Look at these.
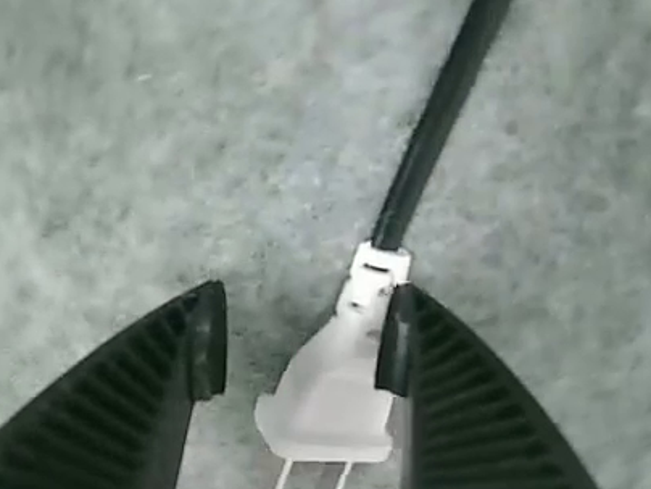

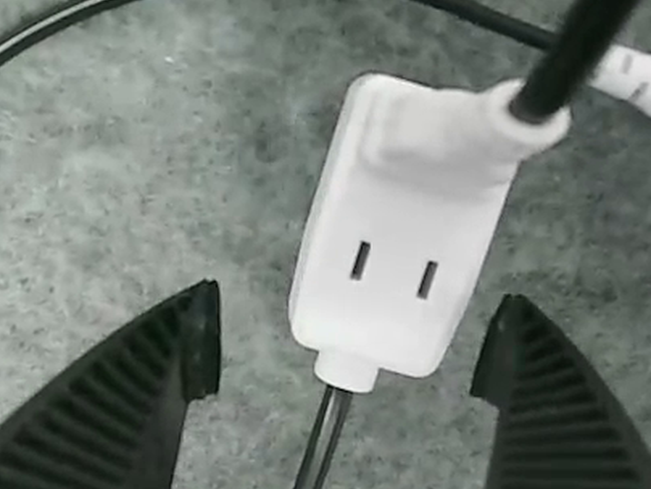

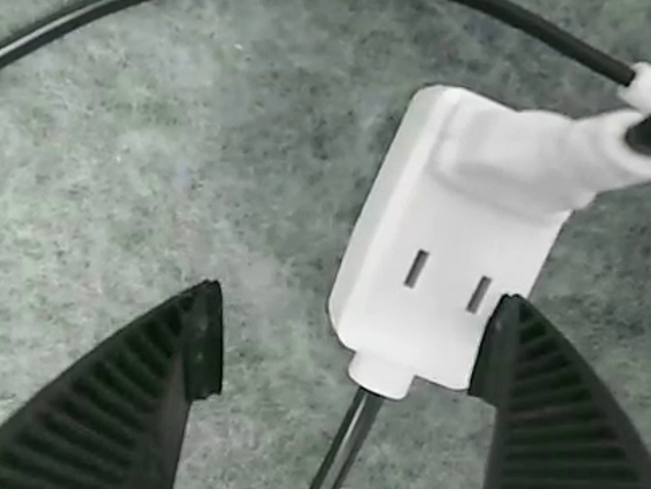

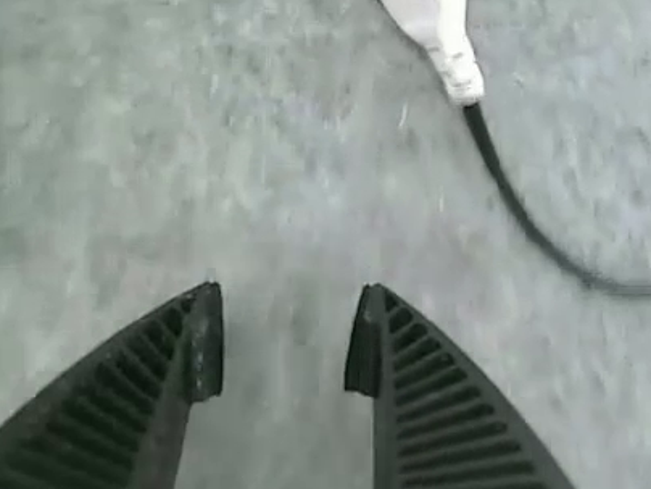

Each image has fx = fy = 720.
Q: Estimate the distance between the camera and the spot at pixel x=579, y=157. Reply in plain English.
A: That's 21.9 cm.
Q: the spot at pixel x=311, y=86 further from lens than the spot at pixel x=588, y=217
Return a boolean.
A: False
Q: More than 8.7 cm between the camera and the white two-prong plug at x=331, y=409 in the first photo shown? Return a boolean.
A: True
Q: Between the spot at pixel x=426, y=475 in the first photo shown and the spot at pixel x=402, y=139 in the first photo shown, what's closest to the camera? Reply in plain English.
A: the spot at pixel x=426, y=475 in the first photo shown
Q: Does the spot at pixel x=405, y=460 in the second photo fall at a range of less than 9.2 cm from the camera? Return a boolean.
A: False
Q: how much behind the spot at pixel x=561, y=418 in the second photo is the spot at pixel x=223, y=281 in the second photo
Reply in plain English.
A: The gap is 4.9 cm.
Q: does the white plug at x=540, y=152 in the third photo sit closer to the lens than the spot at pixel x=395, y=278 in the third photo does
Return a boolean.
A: True
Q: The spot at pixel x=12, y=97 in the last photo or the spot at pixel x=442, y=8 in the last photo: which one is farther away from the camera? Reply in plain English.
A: The more distant is the spot at pixel x=442, y=8 in the last photo.
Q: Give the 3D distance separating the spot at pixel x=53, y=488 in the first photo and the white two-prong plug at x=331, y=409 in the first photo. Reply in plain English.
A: Estimated: 5.9 cm.
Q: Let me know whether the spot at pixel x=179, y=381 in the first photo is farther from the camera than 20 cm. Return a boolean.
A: False
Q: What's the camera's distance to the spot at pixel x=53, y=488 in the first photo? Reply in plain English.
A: 8.4 cm.
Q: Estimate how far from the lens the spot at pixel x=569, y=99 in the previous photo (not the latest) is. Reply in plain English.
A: Around 14.1 cm.
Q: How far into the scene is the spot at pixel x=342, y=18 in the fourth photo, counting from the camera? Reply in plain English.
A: I'd estimate 17.8 cm.
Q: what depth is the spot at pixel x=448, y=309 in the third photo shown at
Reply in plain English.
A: Roughly 12.9 cm.
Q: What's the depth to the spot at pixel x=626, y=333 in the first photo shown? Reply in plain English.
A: Somewhere near 13.9 cm.
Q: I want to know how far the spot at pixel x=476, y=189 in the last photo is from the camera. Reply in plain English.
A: About 19.8 cm.
